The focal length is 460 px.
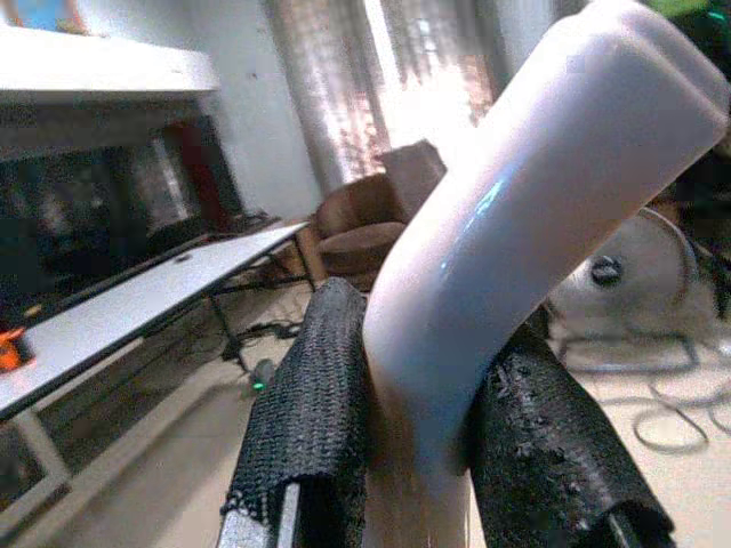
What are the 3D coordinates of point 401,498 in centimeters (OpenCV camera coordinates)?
(0.6, 3.9, 7.8)

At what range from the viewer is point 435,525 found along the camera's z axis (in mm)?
82

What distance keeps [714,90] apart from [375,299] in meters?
0.056

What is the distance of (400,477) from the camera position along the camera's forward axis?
0.250ft

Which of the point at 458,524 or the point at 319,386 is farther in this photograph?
the point at 458,524

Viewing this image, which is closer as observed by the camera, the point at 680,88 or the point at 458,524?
the point at 680,88

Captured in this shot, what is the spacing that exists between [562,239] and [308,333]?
0.040 m

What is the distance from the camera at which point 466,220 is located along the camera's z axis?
0.216ft

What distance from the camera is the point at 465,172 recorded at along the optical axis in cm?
6.8

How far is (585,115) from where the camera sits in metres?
0.061

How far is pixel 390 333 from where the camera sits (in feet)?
0.228

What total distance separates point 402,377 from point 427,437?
11mm

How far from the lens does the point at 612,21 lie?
62 mm

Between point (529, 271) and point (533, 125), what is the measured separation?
0.066 ft

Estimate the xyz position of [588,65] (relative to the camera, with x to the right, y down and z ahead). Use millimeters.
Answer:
(30, -27, 61)

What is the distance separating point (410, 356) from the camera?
0.224 feet

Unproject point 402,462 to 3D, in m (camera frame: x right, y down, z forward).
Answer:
(0.006, 0.031, 0.075)

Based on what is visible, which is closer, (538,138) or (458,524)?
(538,138)

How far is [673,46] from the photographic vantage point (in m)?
0.062

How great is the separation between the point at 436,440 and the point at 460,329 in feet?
0.063
